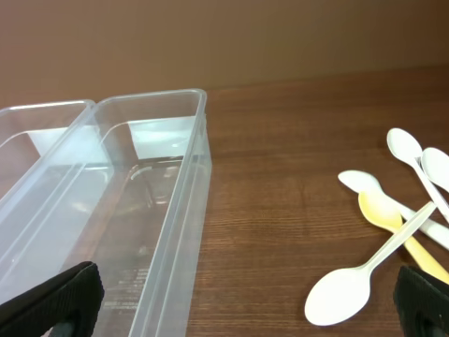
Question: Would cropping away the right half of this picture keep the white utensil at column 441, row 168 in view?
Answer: no

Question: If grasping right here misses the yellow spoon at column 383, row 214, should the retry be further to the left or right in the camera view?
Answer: right

